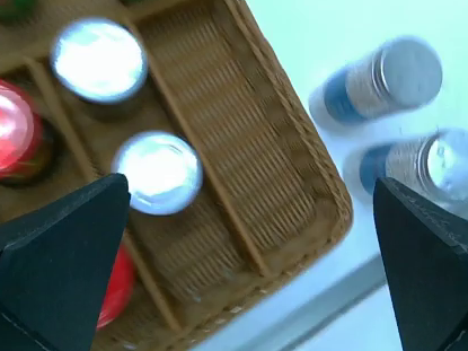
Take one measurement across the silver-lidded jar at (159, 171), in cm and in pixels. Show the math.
Actual span ≈ 6.5 cm
Opposite edges: (139, 134), (180, 210)
Span in the image = sqrt((180 - 139)^2 + (210 - 134)^2) = 86 px
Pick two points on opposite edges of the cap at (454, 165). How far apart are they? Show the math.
Actual span ≈ 5.6 cm
Opposite edges: (454, 129), (454, 200)
Span in the image = 200 - 129 = 71 px
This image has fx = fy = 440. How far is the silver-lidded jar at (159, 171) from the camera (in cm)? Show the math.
Distance from the camera = focal length * actual span / span in the image = 440 * 6.5 / 86 = 33.3 cm
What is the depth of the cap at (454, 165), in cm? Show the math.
Distance from the camera = focal length * actual span / span in the image = 440 * 5.6 / 71 = 34.7 cm
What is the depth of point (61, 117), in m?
0.357
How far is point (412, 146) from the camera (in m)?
0.376
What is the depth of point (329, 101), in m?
0.437
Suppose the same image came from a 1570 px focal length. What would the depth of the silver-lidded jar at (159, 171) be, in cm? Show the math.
Distance from the camera = focal length * actual span / span in the image = 1570 * 6.5 / 86 = 118.7 cm
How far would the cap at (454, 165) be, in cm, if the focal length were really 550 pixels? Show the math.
Distance from the camera = focal length * actual span / span in the image = 550 * 5.6 / 71 = 43.4 cm
